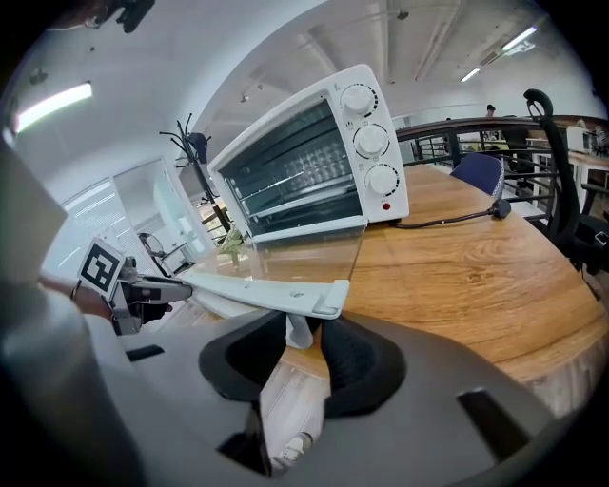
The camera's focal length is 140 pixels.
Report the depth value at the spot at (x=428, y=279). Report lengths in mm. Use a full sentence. The depth of the spot at (x=428, y=279) is 128mm.
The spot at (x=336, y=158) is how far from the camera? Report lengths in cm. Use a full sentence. From the viewpoint of this photo, the spot at (x=336, y=158) is 24.5cm away.
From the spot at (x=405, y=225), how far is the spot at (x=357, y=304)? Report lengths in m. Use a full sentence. As the crow flies, the spot at (x=405, y=225) to the spot at (x=357, y=304) is 0.172m.
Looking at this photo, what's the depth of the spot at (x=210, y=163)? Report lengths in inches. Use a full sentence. The camera sees the spot at (x=210, y=163) at a depth of 12.2in.
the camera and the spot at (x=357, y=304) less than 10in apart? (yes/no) Yes.
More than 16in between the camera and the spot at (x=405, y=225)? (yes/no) No.
